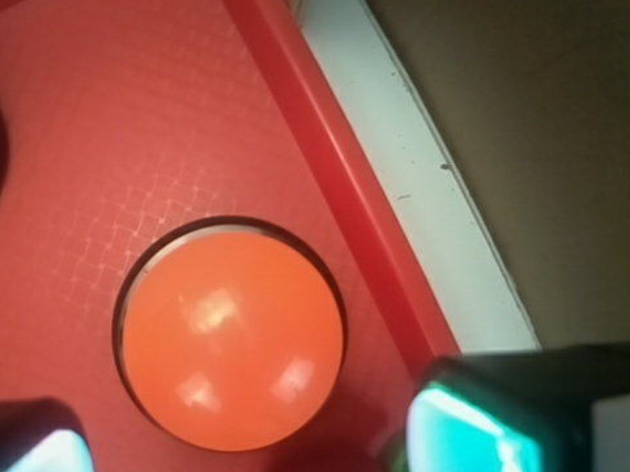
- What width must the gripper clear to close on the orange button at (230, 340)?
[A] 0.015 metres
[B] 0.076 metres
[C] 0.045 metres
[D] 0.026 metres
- [B] 0.076 metres
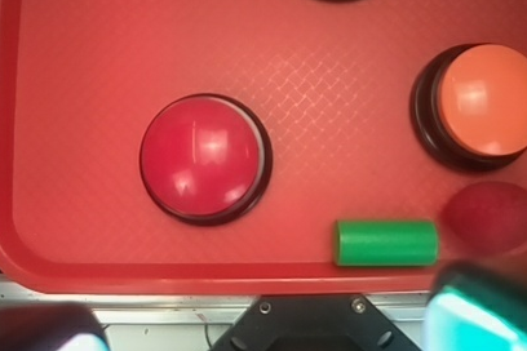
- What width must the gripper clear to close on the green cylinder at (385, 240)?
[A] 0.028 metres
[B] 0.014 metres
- [A] 0.028 metres
